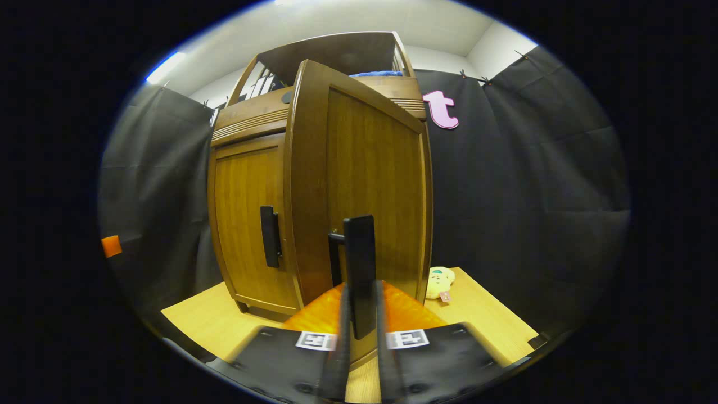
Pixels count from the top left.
The z-distance from the camera to the point at (x=479, y=178) is 32.6 inches.
Comparing how far the soft toy at (x=439, y=282) and the point at (x=226, y=223) are from the camera, the farther is the soft toy at (x=439, y=282).
Of the point at (x=257, y=221) and the point at (x=507, y=190), the one with the larger depth is the point at (x=507, y=190).
The camera sees the point at (x=465, y=189) at a depth of 33.5 inches.
